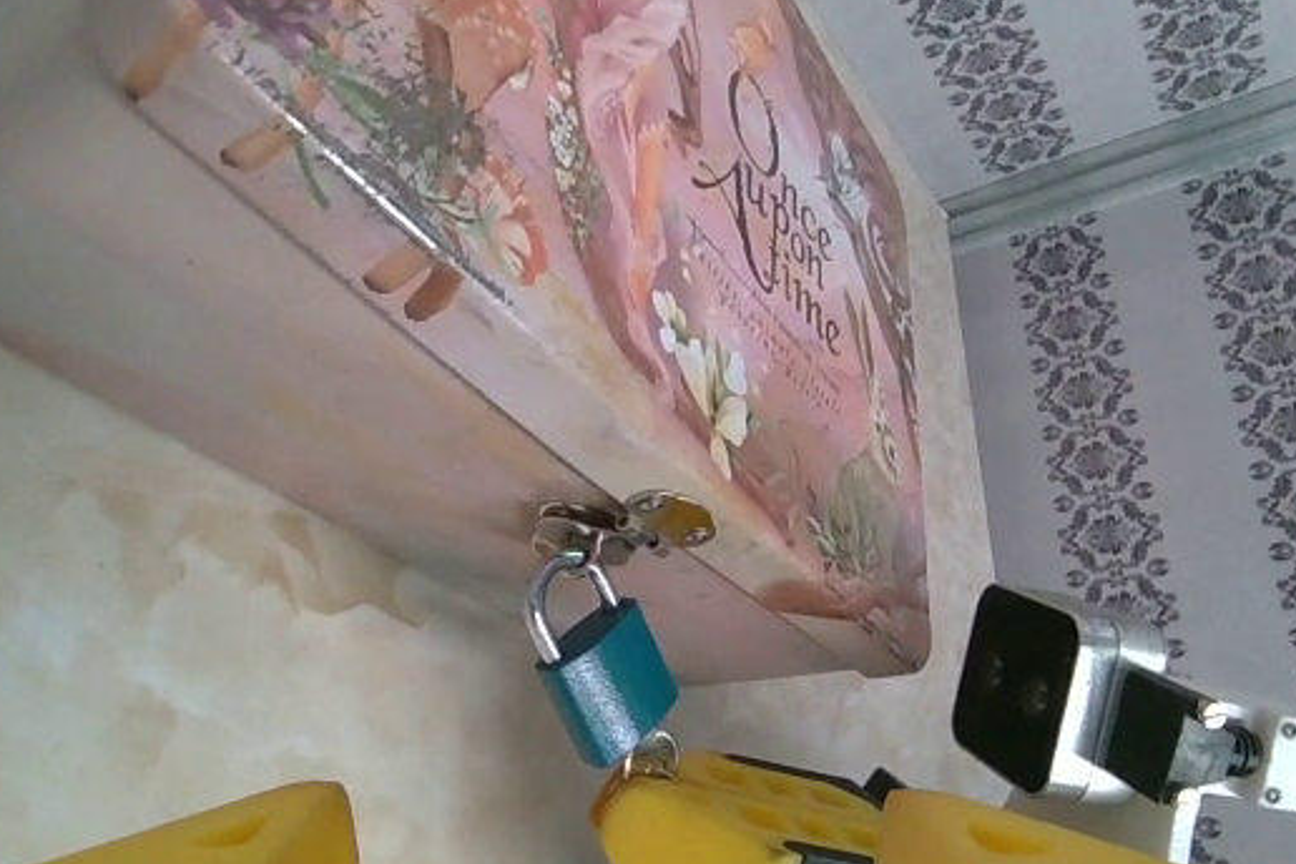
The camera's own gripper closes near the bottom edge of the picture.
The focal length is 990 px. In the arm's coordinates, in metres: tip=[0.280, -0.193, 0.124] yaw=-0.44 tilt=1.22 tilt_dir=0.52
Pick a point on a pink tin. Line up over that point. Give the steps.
Pink tin: at (450, 197)
Where the gripper would land: (8, 859)
Gap right in the picture ≈ -0.007 m (measured in the arm's xy plane; from this camera angle, the point appears right of the landing spot)
Gap up in the picture ≈ 0.081 m
Picture right, in the arm's axes = (cos(yaw), sin(yaw)) = (cos(-0.44), sin(-0.44)) = (0.905, -0.426)
Picture up, in the arm's axes = (-sin(yaw), cos(yaw)) = (0.426, 0.905)
Move = gap right * picture right + gap up * picture up = -0.007 * (0.905, -0.426) + 0.081 * (0.426, 0.905) = (0.028, 0.076) m
Goal = tip + move = (0.280, -0.193) + (0.028, 0.076) = (0.308, -0.117) m
Length of the move = sqrt(0.028^2 + 0.076^2) = 0.081 m
Lined up before the move (within 0.02 m)? 0.081 >= 0.02, so no
